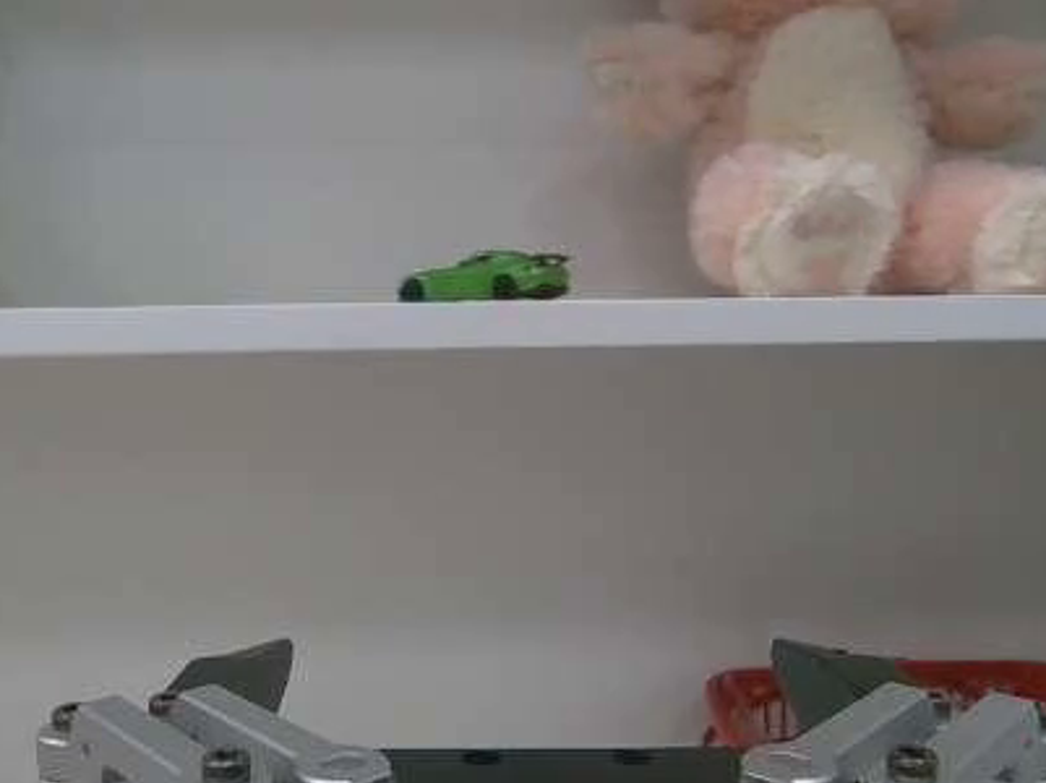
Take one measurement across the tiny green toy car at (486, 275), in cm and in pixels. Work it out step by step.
Actual size ≈ 7.4 cm
Edge pixels: (407, 277), (566, 274)
Apparent size = √((566 - 407)² + (277 - 274)²) = 159 px
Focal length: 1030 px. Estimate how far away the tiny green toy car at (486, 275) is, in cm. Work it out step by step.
Distance from the camera = focal length · actual size / apparent size = 1030 · 7.4 / 159 = 47.9 cm
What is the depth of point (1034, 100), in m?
0.527
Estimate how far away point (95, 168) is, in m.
0.619
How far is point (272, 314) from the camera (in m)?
0.395
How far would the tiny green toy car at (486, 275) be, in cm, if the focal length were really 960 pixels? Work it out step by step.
Distance from the camera = focal length · actual size / apparent size = 960 · 7.4 / 159 = 44.7 cm
